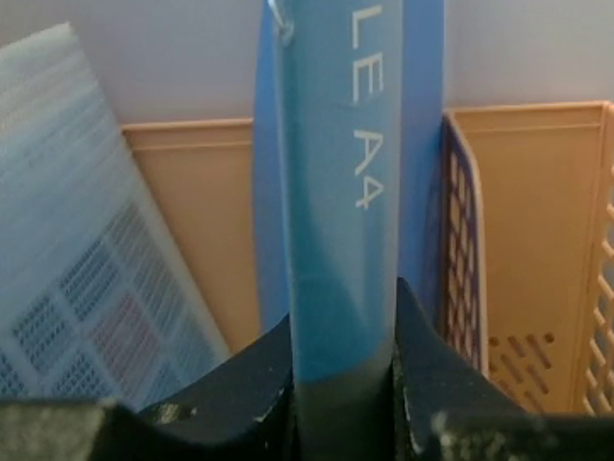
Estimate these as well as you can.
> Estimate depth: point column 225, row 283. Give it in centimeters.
about 36.0 cm
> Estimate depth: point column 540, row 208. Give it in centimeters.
about 33.3 cm
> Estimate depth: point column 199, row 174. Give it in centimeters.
about 33.4 cm
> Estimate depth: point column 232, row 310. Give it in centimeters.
about 36.6 cm
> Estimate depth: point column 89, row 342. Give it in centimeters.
about 26.1 cm
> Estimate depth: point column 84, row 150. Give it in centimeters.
about 28.5 cm
